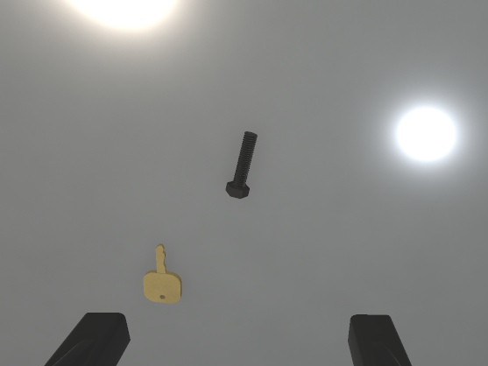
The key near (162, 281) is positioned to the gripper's left.
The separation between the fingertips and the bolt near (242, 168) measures 12.5cm.
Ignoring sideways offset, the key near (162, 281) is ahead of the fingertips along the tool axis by 13.5cm.
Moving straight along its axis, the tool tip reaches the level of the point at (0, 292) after 14.1cm.
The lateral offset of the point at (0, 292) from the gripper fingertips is 20.2cm to the left.
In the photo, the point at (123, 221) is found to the left of the gripper.
